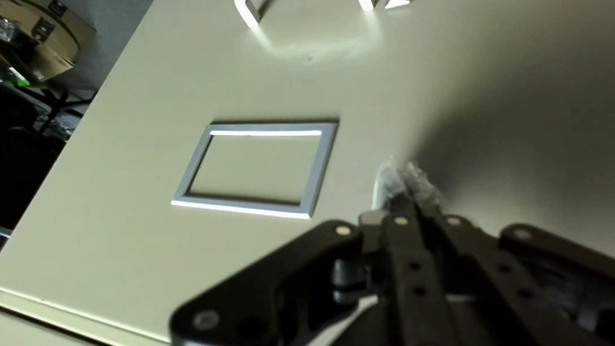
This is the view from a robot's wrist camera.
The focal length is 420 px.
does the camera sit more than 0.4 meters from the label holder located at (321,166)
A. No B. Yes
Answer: A
